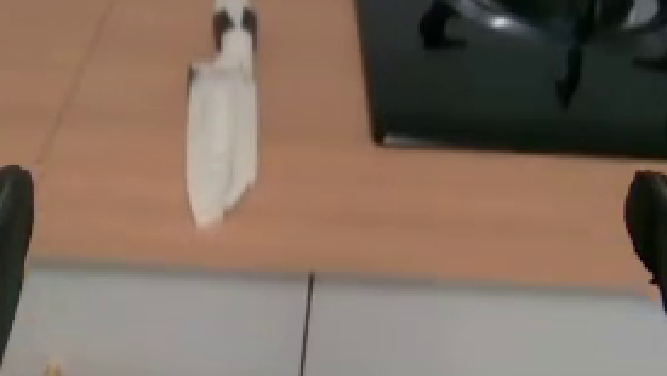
Tell me how much more distant the spot at (440, 61) is than the spot at (88, 197). Measure in m. A rough figure will do. Just the number. 0.15
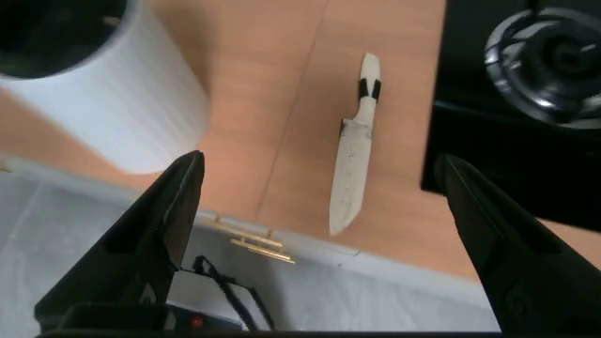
Tell me how much more distant the spot at (351, 320) is than the spot at (88, 23). Measure in m. A rough figure will do. Just the number. 0.79
